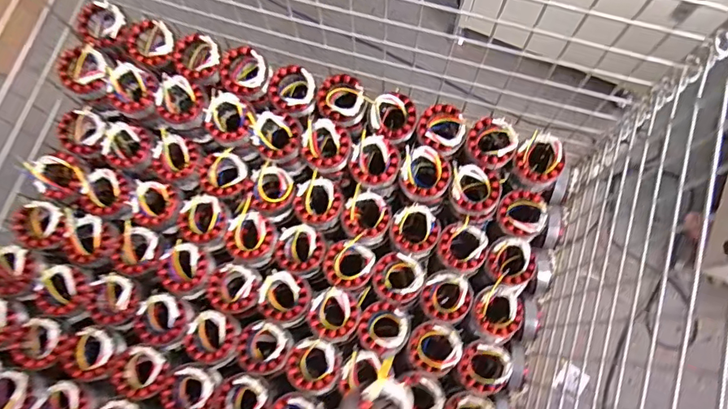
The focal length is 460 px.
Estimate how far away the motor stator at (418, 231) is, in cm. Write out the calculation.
Opposite edges: (417, 203), (417, 259)
Physical span ≈ 10.1 cm
Span in pixels = 259 − 203 = 56 px
Distance from the camera = focal length × physical span / span in pixels = 460 × 10.1 / 56 = 83.0 cm
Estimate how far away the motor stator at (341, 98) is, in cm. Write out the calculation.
Opposite edges: (345, 74), (345, 127)
Physical span ≈ 9.5 cm
Span in pixels = 127 − 74 = 53 px
Distance from the camera = focal length × physical span / span in pixels = 460 × 9.5 / 53 = 82.5 cm
